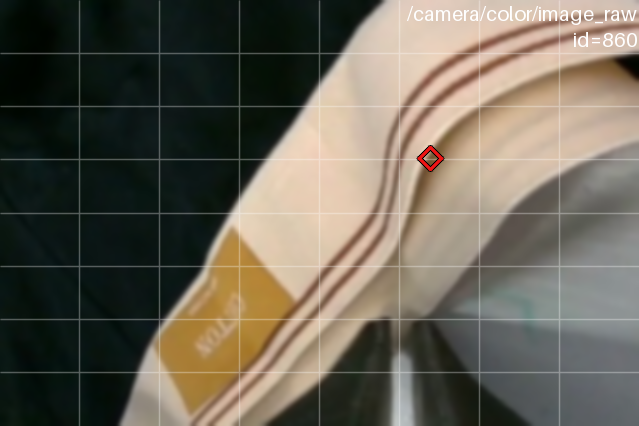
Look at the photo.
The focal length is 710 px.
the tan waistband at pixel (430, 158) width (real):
4.7cm
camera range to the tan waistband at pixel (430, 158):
12.0cm
